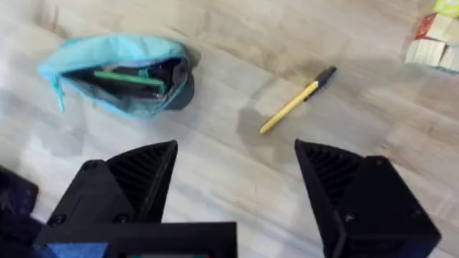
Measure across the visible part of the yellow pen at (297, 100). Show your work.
Physical size: about 14.5 cm
Edge pixels: (261, 133), (335, 67)
Apparent size = sqrt((335 - 261)^2 + (133 - 67)^2) = 99 px
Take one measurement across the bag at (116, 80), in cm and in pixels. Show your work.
Physical size: about 10.6 cm
Edge pixels: (115, 109), (118, 34)
Apparent size = sqrt((118 - 115)^2 + (109 - 34)^2) = 75 px
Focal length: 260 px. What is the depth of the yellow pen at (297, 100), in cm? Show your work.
Depth = focal length * physical size / apparent size = 260 * 14.5 / 99 = 38.1 cm
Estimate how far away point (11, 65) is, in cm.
48.3
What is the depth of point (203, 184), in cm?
45.5
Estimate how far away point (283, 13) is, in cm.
38.6
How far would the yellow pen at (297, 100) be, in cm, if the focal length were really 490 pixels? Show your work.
Depth = focal length * physical size / apparent size = 490 * 14.5 / 99 = 71.8 cm
